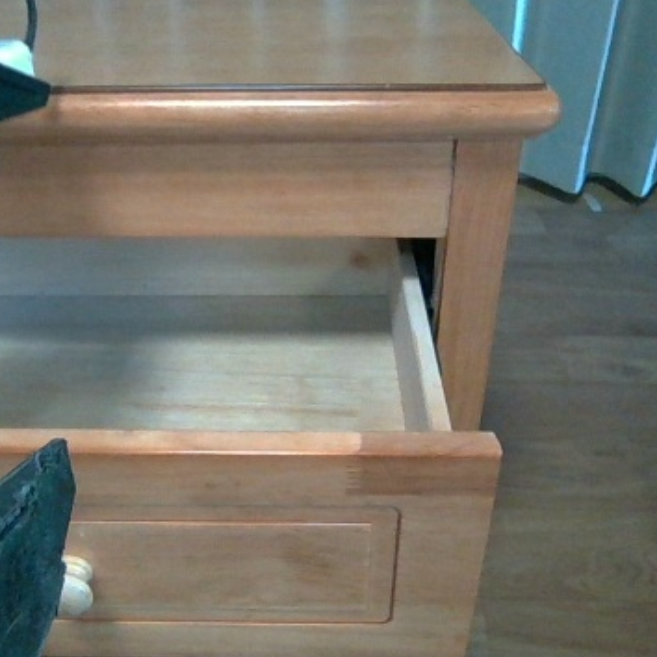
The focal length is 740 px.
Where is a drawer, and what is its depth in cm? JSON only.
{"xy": [283, 502], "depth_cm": 30.8}
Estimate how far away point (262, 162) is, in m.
0.41
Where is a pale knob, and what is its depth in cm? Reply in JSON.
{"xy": [75, 600], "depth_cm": 31.6}
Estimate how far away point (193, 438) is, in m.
0.30
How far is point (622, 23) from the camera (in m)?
1.23
